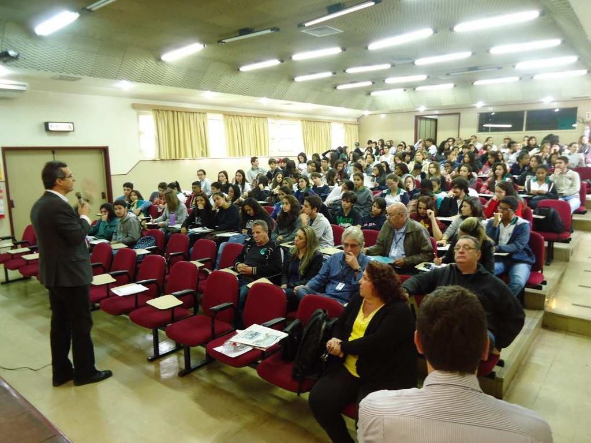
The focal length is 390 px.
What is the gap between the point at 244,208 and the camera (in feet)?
17.0

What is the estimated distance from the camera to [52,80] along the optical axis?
7.19m

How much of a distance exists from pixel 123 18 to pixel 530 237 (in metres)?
6.38

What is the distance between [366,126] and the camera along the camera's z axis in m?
16.6

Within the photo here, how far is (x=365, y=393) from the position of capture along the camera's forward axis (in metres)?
2.14

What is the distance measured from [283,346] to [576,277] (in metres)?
3.83

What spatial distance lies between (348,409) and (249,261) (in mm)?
1989

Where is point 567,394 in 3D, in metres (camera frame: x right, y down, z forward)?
(1.92, 1.22, 2.74)

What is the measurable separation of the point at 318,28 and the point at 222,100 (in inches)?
187

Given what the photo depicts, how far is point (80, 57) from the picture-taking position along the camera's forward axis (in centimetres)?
677

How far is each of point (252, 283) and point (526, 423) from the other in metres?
2.52

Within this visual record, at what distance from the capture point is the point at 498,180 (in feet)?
21.5

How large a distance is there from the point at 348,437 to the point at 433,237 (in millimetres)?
2867

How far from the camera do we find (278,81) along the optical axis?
10.8 m

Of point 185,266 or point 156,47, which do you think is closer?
point 185,266

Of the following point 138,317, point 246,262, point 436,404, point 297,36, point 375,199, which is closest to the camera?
point 436,404

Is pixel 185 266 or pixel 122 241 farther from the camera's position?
pixel 122 241

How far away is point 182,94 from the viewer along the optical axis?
9336 mm

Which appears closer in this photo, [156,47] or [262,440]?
[262,440]

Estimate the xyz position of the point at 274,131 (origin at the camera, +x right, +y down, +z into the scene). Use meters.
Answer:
(-0.72, -3.08, 13.24)

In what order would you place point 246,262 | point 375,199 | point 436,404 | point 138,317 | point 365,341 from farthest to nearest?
point 375,199 → point 246,262 → point 138,317 → point 365,341 → point 436,404

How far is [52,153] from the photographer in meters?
8.02

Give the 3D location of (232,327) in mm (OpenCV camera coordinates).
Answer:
(-516, 870, 3176)
